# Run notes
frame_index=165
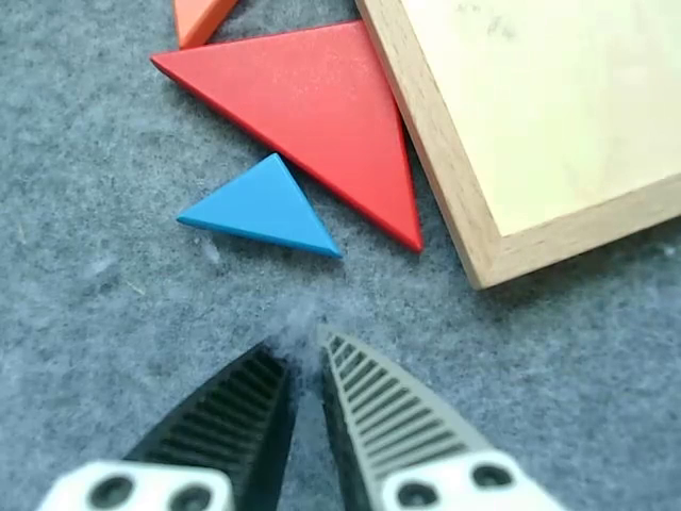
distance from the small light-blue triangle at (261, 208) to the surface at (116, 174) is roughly 5.0 cm
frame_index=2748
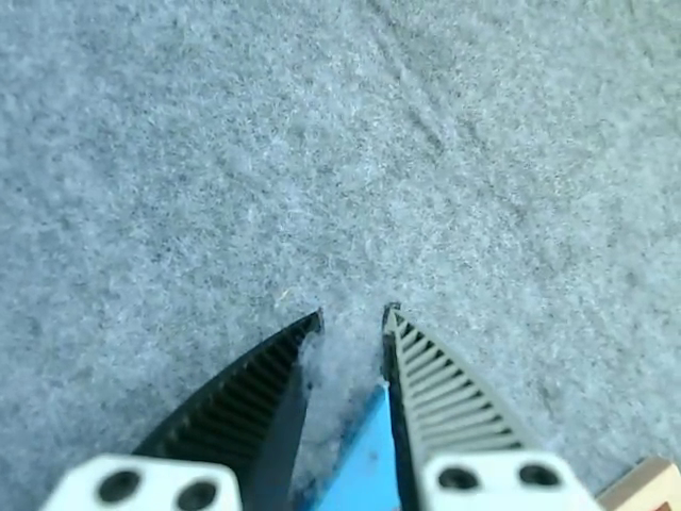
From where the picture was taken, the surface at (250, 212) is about 13.9 cm away.
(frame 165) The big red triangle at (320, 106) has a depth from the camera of 13.3 cm.
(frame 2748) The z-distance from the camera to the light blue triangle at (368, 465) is 13.5 cm.
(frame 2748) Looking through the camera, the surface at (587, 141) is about 17.0 cm away.
